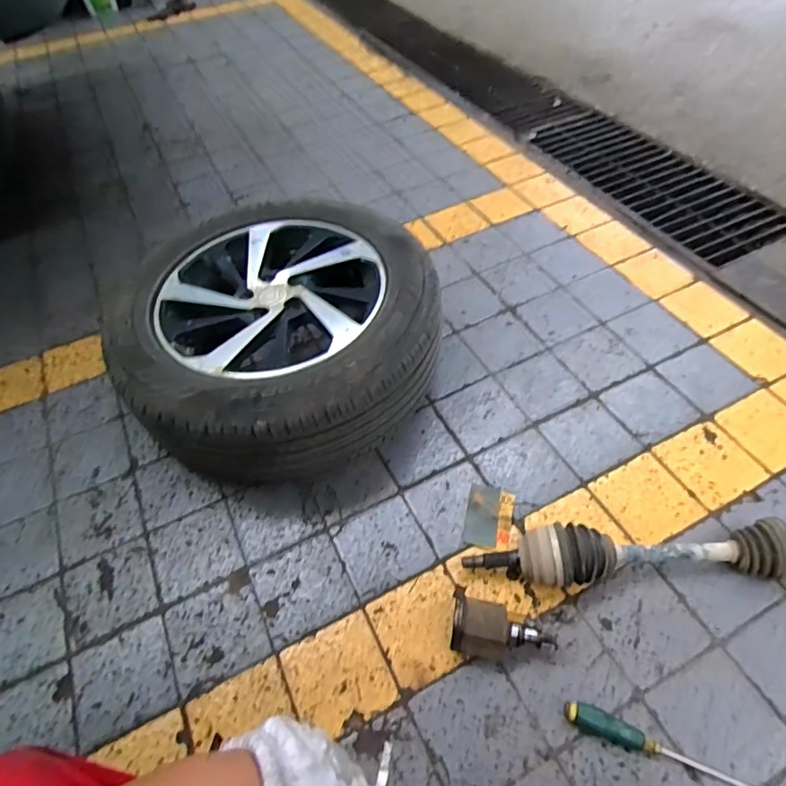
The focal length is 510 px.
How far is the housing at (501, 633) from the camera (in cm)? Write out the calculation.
Edge pixels: (452, 616), (558, 646)
Physical span ~ 16.8 cm
Span in pixels = sqrt((558 - 452)**2 + (646 - 616)**2) = 110 px
Depth = focal length * physical span / span in pixels = 510 * 16.8 / 110 = 77.9 cm
